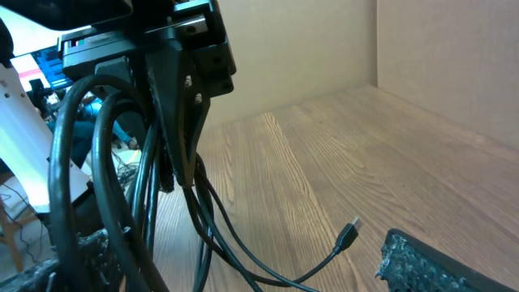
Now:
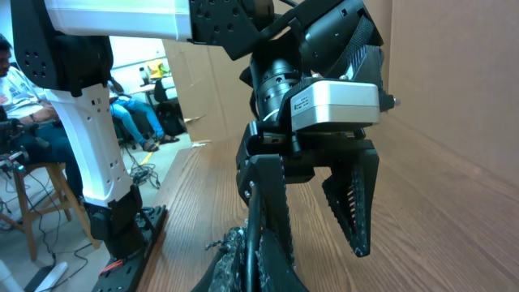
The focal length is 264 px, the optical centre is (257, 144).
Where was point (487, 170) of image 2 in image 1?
[491, 138]
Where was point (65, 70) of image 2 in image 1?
moved
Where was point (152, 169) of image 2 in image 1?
[139, 168]
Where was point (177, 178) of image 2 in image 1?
hidden
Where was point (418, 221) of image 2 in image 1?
[423, 199]
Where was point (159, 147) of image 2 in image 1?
hidden
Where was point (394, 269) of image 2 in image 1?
hidden
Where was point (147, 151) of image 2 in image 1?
[133, 149]
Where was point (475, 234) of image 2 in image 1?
[488, 207]
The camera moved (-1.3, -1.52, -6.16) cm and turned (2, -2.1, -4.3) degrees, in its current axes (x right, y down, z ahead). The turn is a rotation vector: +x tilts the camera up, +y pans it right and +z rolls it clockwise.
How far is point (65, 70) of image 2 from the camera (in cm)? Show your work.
Same point in image 1: it moved, so can't triangulate
Estimated depth ≈ 32.1 cm
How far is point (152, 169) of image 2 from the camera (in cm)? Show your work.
Same point in image 1: (139, 168)
Lens distortion: small
With the camera's turn undone = (139, 168) rotated by (-2, 2.1, 4.3) degrees = (148, 168)
Disparity in x = 148 − 152 = -4 px, too small to triangulate
Estimated depth ≈ 278.1 cm
